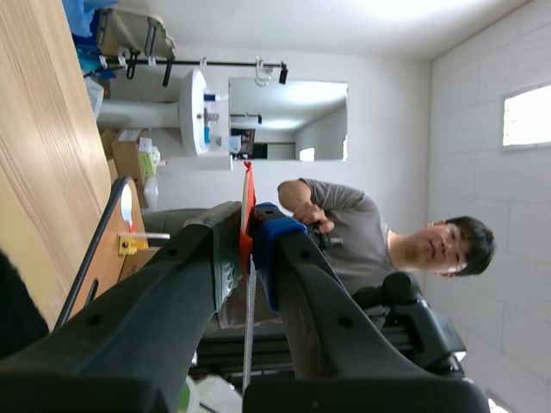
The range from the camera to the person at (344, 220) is 114.3 centimetres.
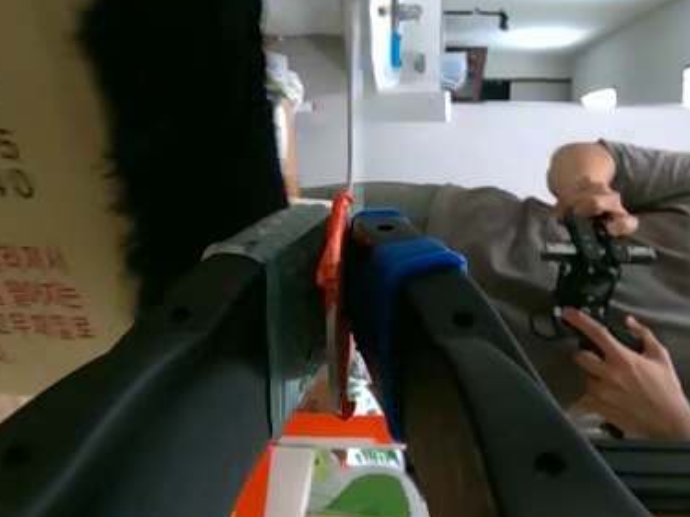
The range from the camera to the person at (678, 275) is 102.1 centimetres.
